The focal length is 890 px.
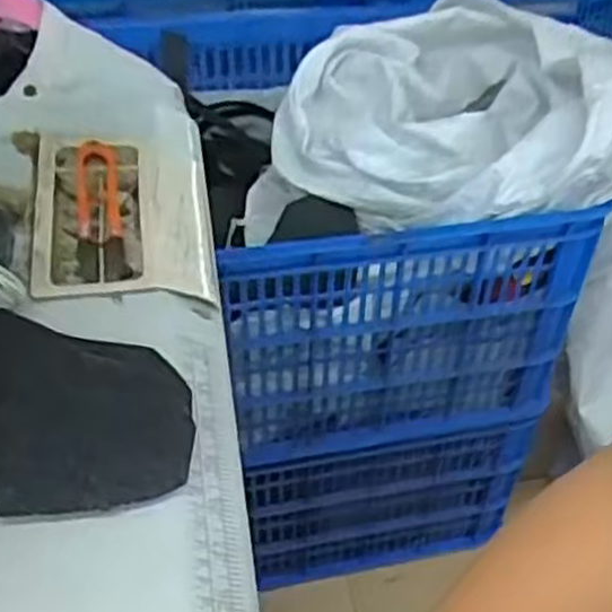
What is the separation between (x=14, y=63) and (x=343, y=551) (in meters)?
0.668

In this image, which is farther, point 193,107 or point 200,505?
point 193,107

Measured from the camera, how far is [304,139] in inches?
32.71

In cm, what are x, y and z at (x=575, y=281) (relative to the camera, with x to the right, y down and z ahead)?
(26.5, -2.4, 86.1)

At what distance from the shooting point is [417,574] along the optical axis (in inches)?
42.63

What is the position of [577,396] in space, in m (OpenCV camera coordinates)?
(0.313, 0.104, 0.998)

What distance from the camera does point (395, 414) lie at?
95.9 cm

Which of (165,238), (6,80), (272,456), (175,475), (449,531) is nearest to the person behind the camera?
(175,475)

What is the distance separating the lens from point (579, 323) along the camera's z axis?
98.9 cm

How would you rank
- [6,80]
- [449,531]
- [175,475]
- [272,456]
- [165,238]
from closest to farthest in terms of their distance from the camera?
[175,475]
[165,238]
[6,80]
[272,456]
[449,531]

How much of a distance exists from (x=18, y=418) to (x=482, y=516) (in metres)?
0.800

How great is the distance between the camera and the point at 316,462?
97.2 cm

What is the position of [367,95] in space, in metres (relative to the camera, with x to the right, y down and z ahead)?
(0.060, -0.198, 0.865)

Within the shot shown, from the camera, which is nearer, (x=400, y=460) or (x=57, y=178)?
(x=57, y=178)

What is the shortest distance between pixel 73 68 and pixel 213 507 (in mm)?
491

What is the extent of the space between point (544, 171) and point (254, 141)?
0.378 meters

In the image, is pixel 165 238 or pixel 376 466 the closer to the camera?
pixel 165 238

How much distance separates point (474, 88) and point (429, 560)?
0.579 metres

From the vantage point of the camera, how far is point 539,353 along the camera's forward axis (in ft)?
2.998

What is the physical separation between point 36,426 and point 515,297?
0.547 meters

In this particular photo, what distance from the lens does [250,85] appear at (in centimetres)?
104.5

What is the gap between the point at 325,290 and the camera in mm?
812

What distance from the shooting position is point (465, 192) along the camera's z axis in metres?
0.787
